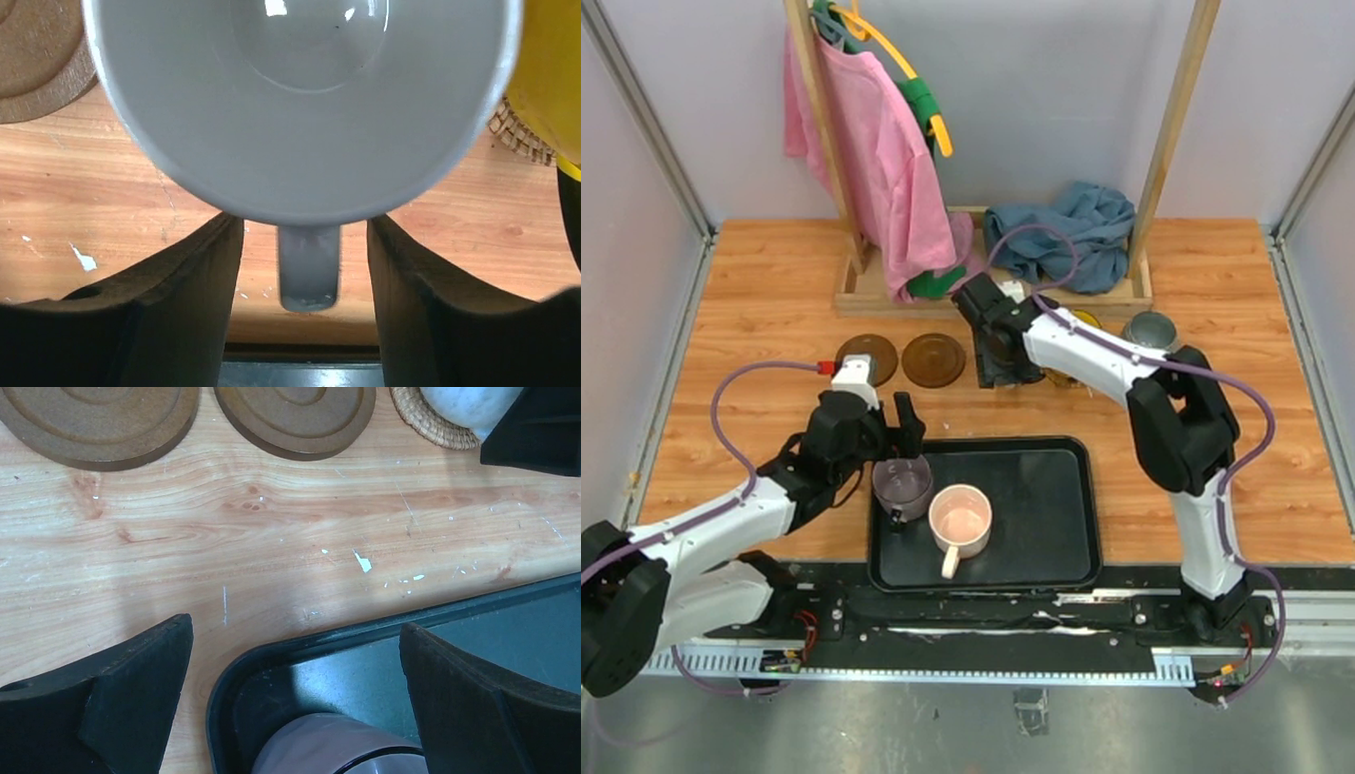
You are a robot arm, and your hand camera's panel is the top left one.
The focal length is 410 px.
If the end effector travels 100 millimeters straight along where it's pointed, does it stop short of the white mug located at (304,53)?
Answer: nope
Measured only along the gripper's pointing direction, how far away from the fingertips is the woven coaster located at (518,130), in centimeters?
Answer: around 4.4 centimeters
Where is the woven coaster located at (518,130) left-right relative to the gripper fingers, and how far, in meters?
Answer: right by 0.091 meters
